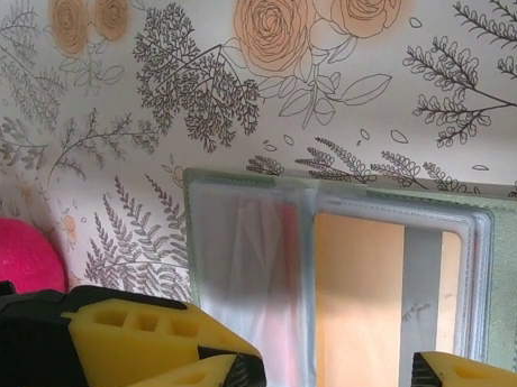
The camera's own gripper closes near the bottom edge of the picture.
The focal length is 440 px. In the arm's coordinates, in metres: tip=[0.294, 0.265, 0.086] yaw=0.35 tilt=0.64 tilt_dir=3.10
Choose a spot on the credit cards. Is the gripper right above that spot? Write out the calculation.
Credit cards: at (355, 307)
Where the gripper would land: (445, 271)
Gap right in the picture ~ -0.034 m
Gap up in the picture ~ -0.021 m
Picture right, in the arm's axes = (cos(yaw), sin(yaw)) = (cos(0.35), sin(0.35)) = (0.939, 0.343)
Picture up, in the arm's axes = (-sin(yaw), cos(yaw)) = (-0.343, 0.939)
Move = gap right * picture right + gap up * picture up = -0.034 * (0.939, 0.343) + (-0.021) * (-0.343, 0.939) = (-0.025, -0.031) m
New position = tip + move = (0.294, 0.265) + (-0.025, -0.031) = (0.269, 0.234) m
Distance to move = sqrt((-0.025)**2 + (-0.031)**2) = 0.040 m
Lined up (within 0.02 m)? 0.040 >= 0.02, so no
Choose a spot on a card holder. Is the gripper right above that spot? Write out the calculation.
Card holder: at (513, 263)
Where the gripper would land: (445, 271)
Gap right in the picture ~ 0.022 m
Gap up in the picture ~ 0.007 m
Picture right, in the arm's axes = (cos(yaw), sin(yaw)) = (cos(0.35), sin(0.35)) = (0.939, 0.343)
Picture up, in the arm's axes = (-sin(yaw), cos(yaw)) = (-0.343, 0.939)
Move = gap right * picture right + gap up * picture up = 0.022 * (0.939, 0.343) + 0.007 * (-0.343, 0.939) = (0.018, 0.014) m
New position = tip + move = (0.294, 0.265) + (0.018, 0.014) = (0.312, 0.279) m
Distance to move = sqrt(0.018**2 + 0.014**2) = 0.023 m
Lined up (within 0.02 m)? 0.023 >= 0.02, so no
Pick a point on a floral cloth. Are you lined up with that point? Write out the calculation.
Floral cloth: at (468, 72)
Where the gripper would land: (445, 271)
Gap right in the picture ~ 0.005 m
Gap up in the picture ~ 0.066 m
Picture right, in the arm's axes = (cos(yaw), sin(yaw)) = (cos(0.35), sin(0.35)) = (0.939, 0.343)
Picture up, in the arm's axes = (-sin(yaw), cos(yaw)) = (-0.343, 0.939)
Move = gap right * picture right + gap up * picture up = 0.005 * (0.939, 0.343) + 0.066 * (-0.343, 0.939) = (-0.018, 0.064) m
New position = tip + move = (0.294, 0.265) + (-0.018, 0.064) = (0.276, 0.329) m
Distance to move = sqrt((-0.018)**2 + 0.064**2) = 0.066 m
Lined up (within 0.02 m)? 0.066 >= 0.02, so no
